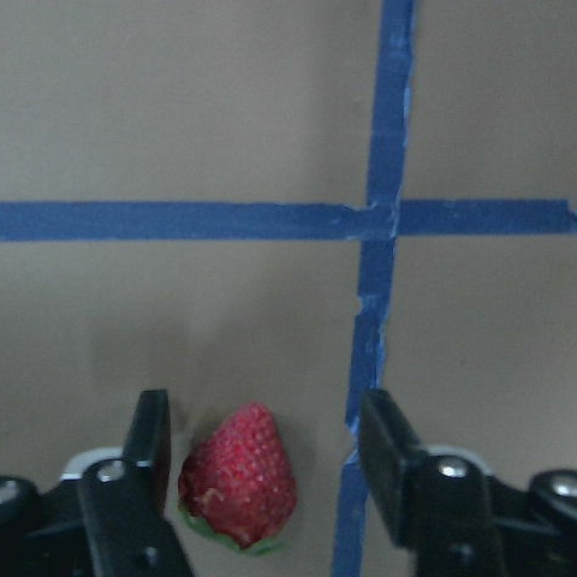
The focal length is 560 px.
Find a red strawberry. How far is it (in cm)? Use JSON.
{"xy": [235, 481], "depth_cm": 13.9}
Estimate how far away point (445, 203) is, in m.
0.150
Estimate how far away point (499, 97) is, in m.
0.145
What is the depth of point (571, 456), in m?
0.178
